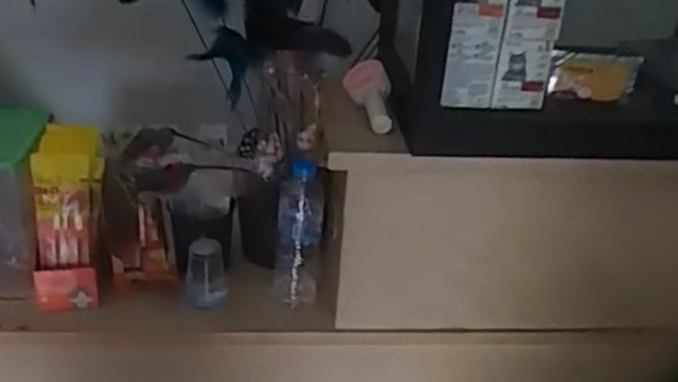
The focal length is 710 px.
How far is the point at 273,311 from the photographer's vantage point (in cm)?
105.4

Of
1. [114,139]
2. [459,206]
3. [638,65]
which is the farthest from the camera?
[459,206]

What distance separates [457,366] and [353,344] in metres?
0.17

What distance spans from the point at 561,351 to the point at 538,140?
1.228 ft

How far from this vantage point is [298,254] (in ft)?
3.35

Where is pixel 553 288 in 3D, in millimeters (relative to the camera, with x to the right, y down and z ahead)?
(317, 143, 1043)

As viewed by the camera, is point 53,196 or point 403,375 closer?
point 53,196

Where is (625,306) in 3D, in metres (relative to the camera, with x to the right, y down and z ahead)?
(0.432, 0.173, 1.063)

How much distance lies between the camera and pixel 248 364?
103.1 centimetres

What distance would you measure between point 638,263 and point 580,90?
1.034 feet

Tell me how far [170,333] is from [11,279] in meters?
0.23

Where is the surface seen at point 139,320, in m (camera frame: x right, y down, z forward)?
(-0.288, 0.187, 1.018)

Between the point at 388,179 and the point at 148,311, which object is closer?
the point at 388,179

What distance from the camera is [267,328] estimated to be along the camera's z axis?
39.75 inches

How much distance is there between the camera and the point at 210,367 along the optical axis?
1028mm

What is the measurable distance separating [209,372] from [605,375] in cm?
60.5

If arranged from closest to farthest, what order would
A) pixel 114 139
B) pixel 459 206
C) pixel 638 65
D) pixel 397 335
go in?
1. pixel 114 139
2. pixel 638 65
3. pixel 459 206
4. pixel 397 335

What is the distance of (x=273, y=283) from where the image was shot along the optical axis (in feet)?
3.63

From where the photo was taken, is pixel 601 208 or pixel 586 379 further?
pixel 586 379

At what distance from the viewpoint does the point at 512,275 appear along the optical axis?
1.03 metres

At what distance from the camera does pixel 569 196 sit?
0.95 meters

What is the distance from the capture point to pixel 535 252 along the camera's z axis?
100.9cm

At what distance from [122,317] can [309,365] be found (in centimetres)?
28.0
